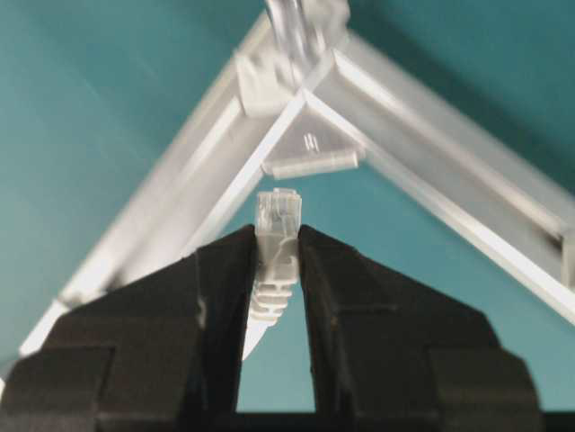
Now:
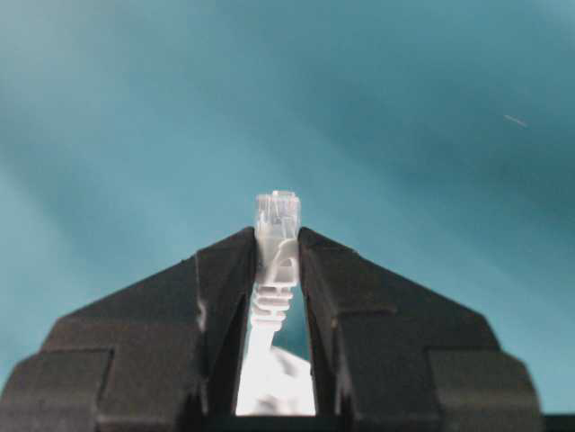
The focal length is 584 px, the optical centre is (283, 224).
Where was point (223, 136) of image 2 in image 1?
out of view
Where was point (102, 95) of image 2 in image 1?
out of view
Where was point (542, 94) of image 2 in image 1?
out of view
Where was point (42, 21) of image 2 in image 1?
out of view
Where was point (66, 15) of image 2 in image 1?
out of view
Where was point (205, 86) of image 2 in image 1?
out of view
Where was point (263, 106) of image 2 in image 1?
out of view
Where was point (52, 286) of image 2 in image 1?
out of view
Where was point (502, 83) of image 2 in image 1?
out of view
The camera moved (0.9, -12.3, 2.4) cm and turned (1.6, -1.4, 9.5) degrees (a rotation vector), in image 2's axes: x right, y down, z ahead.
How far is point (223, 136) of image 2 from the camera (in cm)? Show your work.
Match in image 1: out of view, so can't triangulate
Depth by eye ≈ 22.5 cm
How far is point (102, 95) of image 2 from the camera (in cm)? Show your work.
Match in image 1: out of view, so can't triangulate
Depth by eye ≈ 23.1 cm
